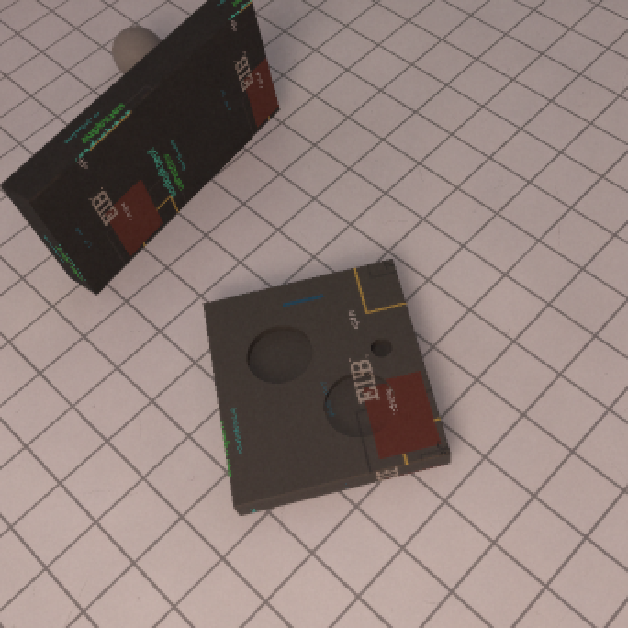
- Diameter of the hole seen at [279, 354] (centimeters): 2.8
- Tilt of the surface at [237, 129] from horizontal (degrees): 90
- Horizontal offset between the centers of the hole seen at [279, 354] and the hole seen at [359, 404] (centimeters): 4.2
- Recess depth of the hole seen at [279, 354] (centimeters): 0.4
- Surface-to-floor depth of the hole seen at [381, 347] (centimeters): 0.5
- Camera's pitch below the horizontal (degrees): 57
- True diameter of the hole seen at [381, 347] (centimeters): 0.9
